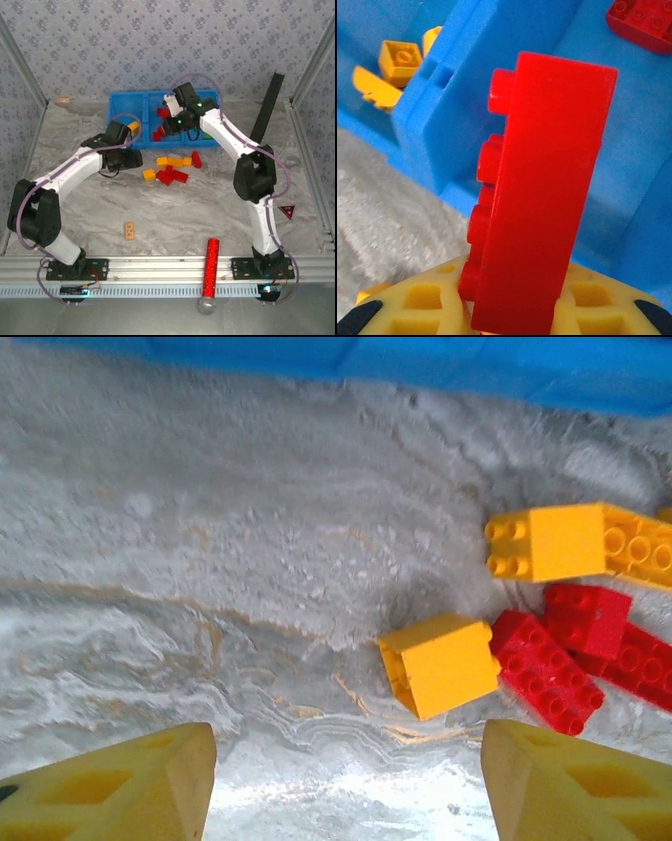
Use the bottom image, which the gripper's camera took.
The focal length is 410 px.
Prompt: If you measured the red brick at (546, 671) with a tape, what would you get along its longest side? A rough figure will do. Reply in plain English.
Response: 66 mm end to end.

Prompt: 10 mm: is the red brick at (546, 671) wider than that? Write 1 for yes and 0 for no.
Response: 1

Prompt: What's the distance from my viewpoint to the red brick at (546, 671)? A rough figure will do. Reply in plain English.
Response: It's about 196 mm away.

